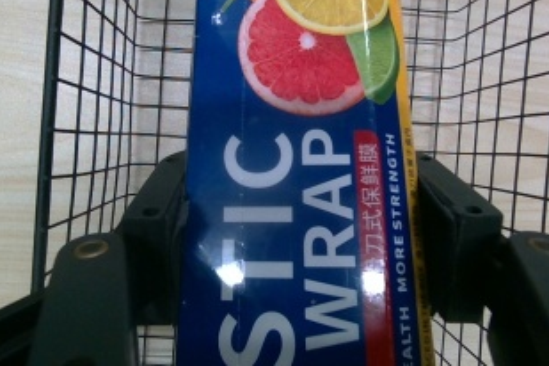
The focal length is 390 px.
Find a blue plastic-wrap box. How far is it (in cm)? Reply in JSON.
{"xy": [299, 160], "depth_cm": 6.8}
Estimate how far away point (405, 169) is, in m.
0.070
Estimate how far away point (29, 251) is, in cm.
16.9
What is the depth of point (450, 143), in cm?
18.0
